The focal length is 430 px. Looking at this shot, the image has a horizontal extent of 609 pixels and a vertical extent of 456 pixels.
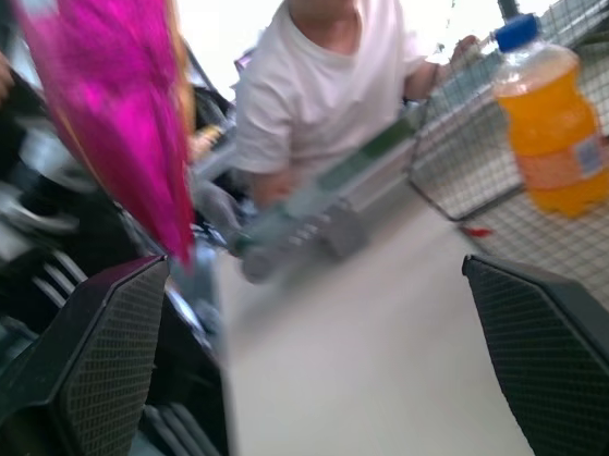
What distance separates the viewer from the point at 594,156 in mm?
321

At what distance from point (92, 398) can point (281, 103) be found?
0.788 metres

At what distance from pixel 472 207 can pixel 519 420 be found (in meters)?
0.380

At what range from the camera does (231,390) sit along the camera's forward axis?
0.421 meters

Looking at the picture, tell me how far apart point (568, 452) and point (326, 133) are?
818 millimetres

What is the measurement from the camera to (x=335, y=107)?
33.04 inches

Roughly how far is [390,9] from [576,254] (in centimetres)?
69.2

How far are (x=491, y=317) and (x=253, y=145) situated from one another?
0.753m

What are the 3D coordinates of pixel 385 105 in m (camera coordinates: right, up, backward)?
(0.163, 0.249, -0.876)

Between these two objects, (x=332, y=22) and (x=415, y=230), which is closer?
(x=415, y=230)

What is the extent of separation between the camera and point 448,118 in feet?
1.584

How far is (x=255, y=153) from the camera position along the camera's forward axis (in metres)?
0.814

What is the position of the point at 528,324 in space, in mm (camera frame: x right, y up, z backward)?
(41, -18, -79)

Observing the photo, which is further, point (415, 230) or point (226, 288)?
point (226, 288)

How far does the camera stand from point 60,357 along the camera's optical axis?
0.193 ft

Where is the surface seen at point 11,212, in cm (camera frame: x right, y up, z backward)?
(-28.6, 1.5, -40.1)

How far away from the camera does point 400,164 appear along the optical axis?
481 mm

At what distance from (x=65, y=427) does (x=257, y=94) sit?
0.793 meters

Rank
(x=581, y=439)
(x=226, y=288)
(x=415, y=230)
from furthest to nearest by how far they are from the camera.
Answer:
(x=226, y=288) > (x=415, y=230) > (x=581, y=439)

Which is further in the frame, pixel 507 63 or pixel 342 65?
pixel 342 65

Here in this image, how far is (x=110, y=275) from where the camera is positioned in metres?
0.078

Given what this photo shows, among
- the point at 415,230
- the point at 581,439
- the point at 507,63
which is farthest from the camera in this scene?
the point at 415,230

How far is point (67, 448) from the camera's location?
5.6 cm
